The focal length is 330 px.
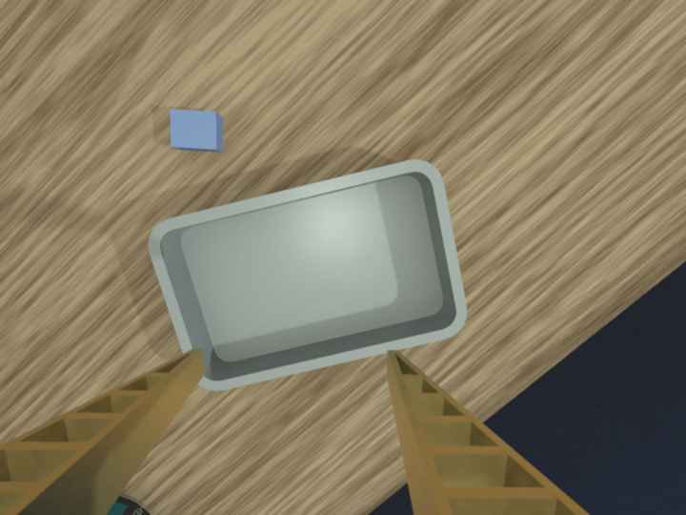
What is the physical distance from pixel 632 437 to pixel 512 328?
40.1cm

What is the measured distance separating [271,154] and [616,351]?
2.301ft

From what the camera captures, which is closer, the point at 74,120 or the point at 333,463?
the point at 74,120

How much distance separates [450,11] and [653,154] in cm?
19.3

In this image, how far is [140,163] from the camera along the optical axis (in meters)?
0.254

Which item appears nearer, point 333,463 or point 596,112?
point 596,112

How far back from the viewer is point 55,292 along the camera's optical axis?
26.8cm

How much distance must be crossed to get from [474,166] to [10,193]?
1.185ft

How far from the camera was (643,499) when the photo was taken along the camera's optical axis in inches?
16.56

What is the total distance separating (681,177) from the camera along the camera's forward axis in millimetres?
261

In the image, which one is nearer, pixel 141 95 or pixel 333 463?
pixel 141 95

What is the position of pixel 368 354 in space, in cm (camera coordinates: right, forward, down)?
(1.9, 24.4, 7.2)

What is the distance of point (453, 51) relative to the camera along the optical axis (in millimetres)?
244

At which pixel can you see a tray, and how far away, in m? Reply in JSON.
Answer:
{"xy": [312, 275], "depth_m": 0.266}

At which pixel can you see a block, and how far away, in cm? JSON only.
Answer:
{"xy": [196, 131], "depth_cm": 23.7}

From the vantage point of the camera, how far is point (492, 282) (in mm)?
272

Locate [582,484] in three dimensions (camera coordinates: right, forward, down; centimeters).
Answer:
(34.9, 48.0, 33.1)

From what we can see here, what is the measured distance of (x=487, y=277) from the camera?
10.68 inches

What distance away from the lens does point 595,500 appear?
455mm
